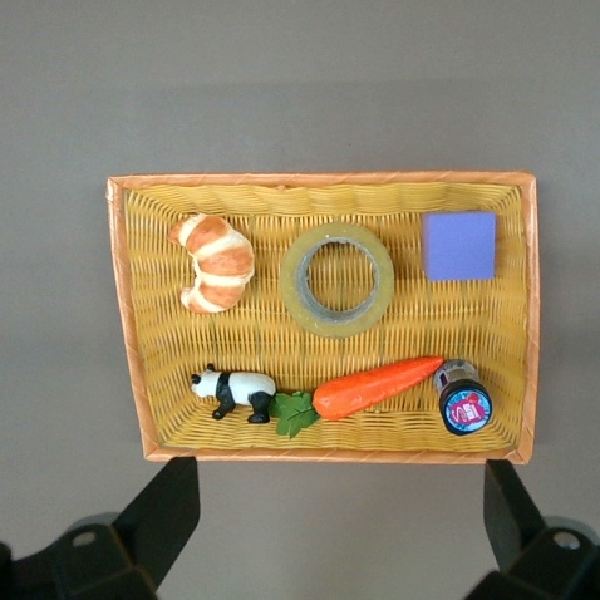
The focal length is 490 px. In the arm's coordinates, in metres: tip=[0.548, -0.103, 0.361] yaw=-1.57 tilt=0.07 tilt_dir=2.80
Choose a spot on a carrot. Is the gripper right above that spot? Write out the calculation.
Carrot: at (370, 388)
Going straight down, the gripper lands at: (368, 319)
Gap right in the image ≈ 0.001 m
Gap up in the image ≈ -0.077 m
Image right, in the arm's axes = (cos(yaw), sin(yaw)) = (cos(-1.57), sin(-1.57)) = (0.001, -1.000)
Image up, in the arm's axes = (-sin(yaw), cos(yaw)) = (1.000, 0.001)
Move = gap right × image right + gap up × image up = 0.001 × (0.001, -1.000) + (-0.077) × (1.000, 0.001) = (-0.077, -0.001) m
Target = tip + move = (0.548, -0.103) + (-0.077, -0.001) = (0.471, -0.104) m
Length of the move = √((-0.077)² + (-0.001)²) = 0.077 m
Lined up (within 0.02 m)? 0.077 ≥ 0.02, so no
